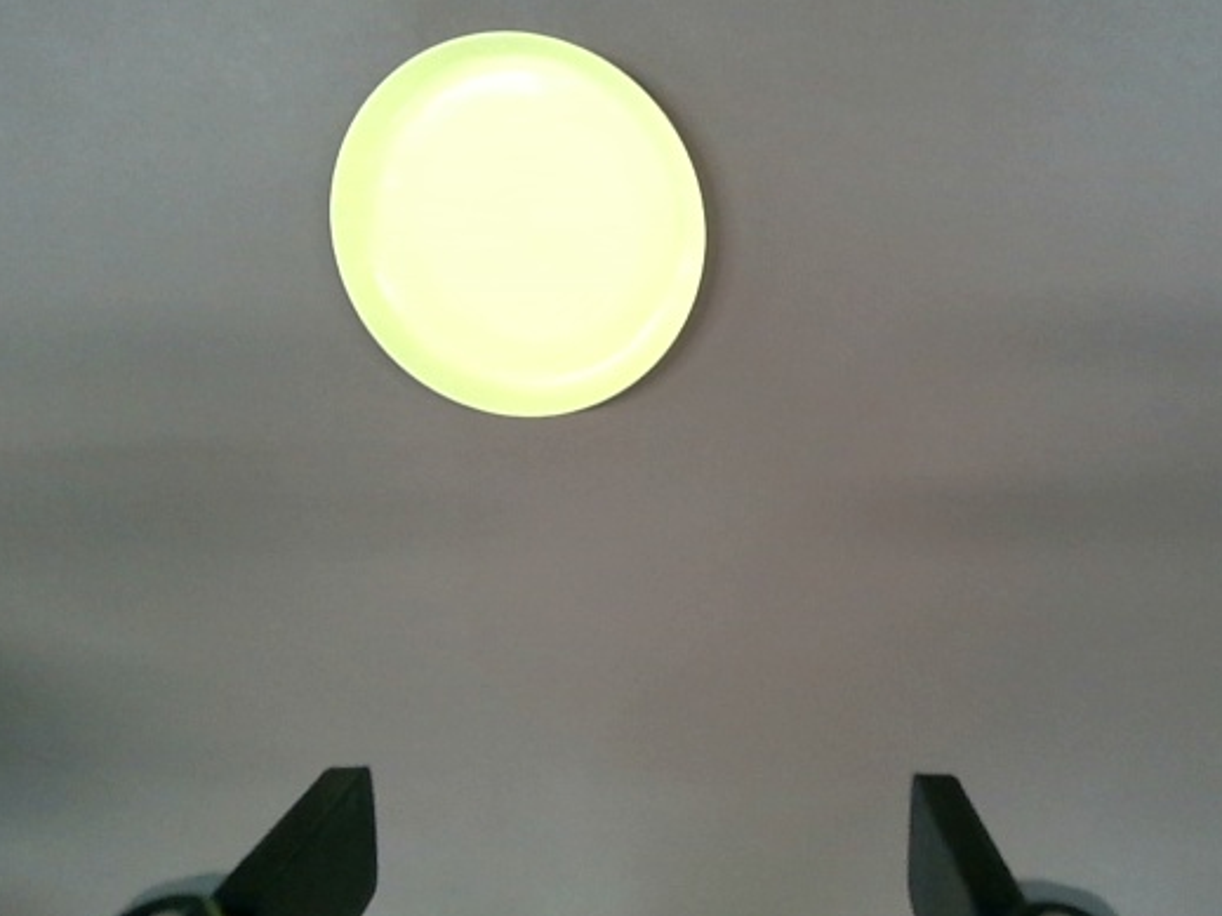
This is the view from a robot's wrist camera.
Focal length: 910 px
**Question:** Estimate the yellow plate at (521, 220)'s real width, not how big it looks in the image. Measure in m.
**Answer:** 0.186 metres

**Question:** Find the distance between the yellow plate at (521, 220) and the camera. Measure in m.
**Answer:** 0.460 metres

